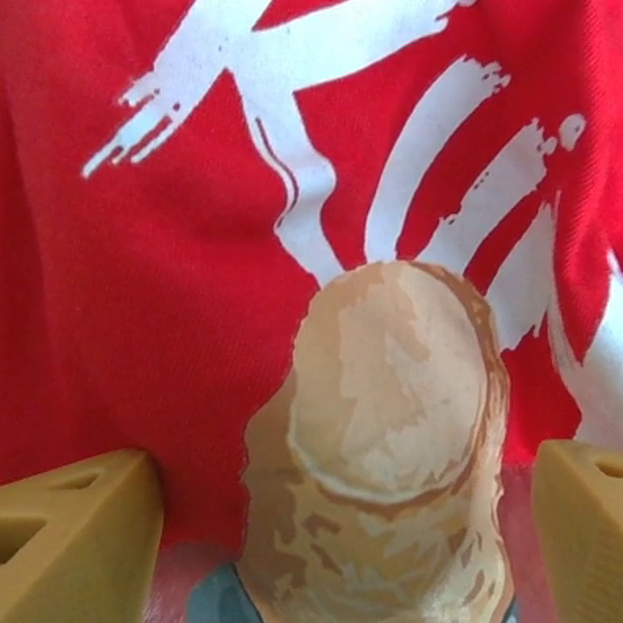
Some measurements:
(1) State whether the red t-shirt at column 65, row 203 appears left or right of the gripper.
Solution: left
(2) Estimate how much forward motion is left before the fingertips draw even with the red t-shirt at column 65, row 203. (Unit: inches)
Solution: approximately 0.4 inches
